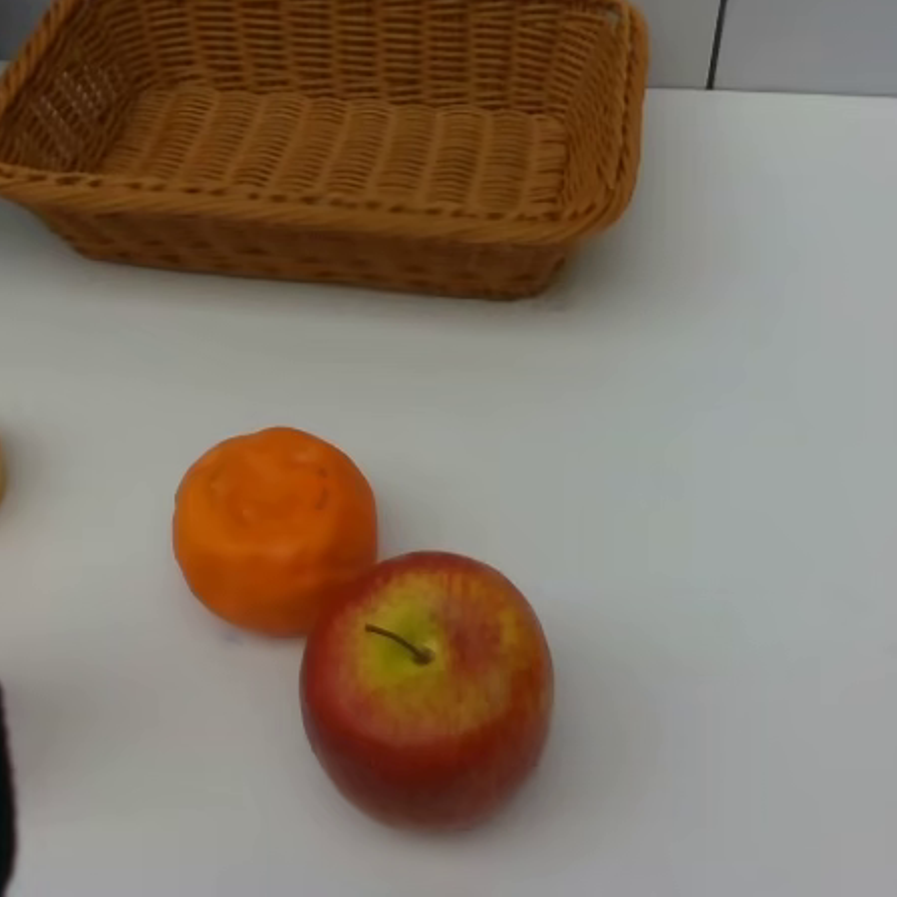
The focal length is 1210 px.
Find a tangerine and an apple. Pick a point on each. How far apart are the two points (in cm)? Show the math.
Tangerine: pixel (273, 526), depth ≈ 39.9 cm
Apple: pixel (426, 687), depth ≈ 34.3 cm
Offset in the image plane ≈ 6.5 cm
Depth offset = 39.9 - 34.3 = 5.6 cm
Straight-line distance = √(offset in the image plane² + depth offset²) = √(6.5² + 5.6²) = 8.6 cm
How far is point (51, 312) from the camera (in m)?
0.552
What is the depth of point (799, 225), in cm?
58.4
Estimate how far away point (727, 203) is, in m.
0.595
